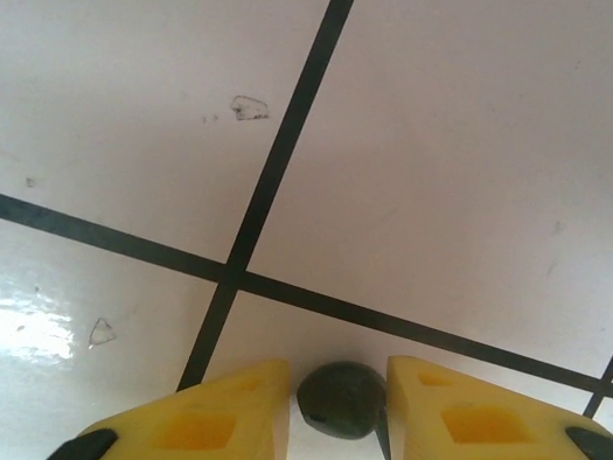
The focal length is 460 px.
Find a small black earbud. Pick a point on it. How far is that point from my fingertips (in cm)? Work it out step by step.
Where the fingertips would meet: pixel (339, 381), depth ≈ 9.3 cm
Small black earbud: pixel (341, 399), depth ≈ 9.1 cm
Forward = object depth - fingertip depth = 9.1 - 9.3 = -0.2 cm
Right of the fingertips ≈ 0.0 cm
Down from the fingertips ≈ 0.3 cm
Straight-line distance = √(forward² + right² + down²) = √((-0.2)² + 0.0² + 0.3²) = 0.4 cm
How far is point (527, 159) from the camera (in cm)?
9.7
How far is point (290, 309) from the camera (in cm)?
9.1
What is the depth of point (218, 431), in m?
0.07
